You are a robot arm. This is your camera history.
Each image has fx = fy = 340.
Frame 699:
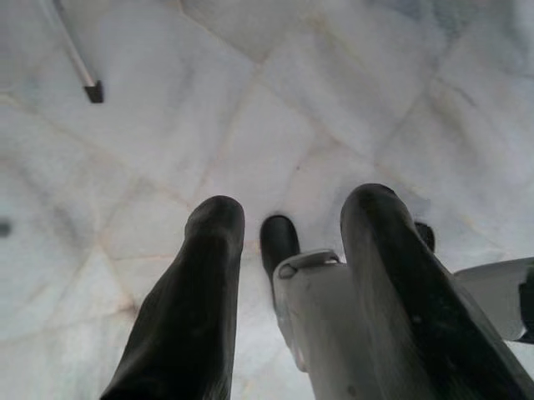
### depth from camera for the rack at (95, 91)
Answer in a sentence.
The rack at (95, 91) appears at a camera distance of 0.57 meters.

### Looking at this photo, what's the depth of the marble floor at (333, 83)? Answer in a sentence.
The depth at the marble floor at (333, 83) is 0.61 meters.

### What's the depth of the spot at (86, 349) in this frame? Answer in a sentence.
Looking through the camera, the spot at (86, 349) is about 0.61 meters away.

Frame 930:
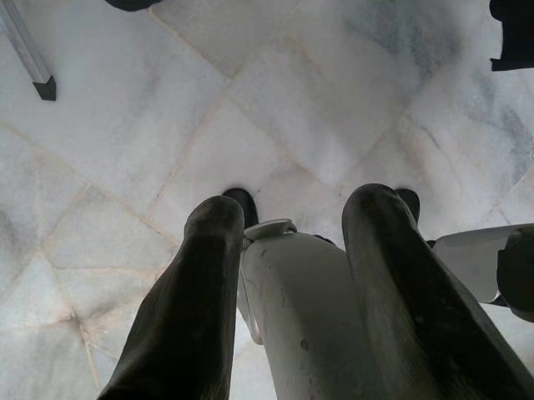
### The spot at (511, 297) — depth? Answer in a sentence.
Judging by eye, the spot at (511, 297) is 0.32 meters from the camera.

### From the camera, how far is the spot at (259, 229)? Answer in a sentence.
The photo places the spot at (259, 229) at a depth of 0.26 meters.

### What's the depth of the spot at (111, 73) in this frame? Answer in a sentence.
The spot at (111, 73) sits 0.55 meters from the camera.

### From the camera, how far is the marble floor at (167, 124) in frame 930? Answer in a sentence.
The estimated depth of the marble floor at (167, 124) in frame 930 from the camera is 0.57 meters.

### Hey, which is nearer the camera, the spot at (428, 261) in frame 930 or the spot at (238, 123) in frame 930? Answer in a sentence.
Checking the spot at (428, 261) in frame 930 against the spot at (238, 123) in frame 930, the one with less depth is the spot at (428, 261) in frame 930.

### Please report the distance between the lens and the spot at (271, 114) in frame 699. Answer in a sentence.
In camera coordinates, the spot at (271, 114) in frame 699 has a depth of 0.61 meters.

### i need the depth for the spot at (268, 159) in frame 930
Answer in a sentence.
The depth at the spot at (268, 159) in frame 930 is 0.60 meters.

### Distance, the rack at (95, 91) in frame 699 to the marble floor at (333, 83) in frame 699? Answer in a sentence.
The 3D distance between the rack at (95, 91) in frame 699 and the marble floor at (333, 83) in frame 699 comes to 0.42 meters.

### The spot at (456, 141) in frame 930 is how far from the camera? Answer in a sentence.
The depth at the spot at (456, 141) in frame 930 is 0.64 meters.

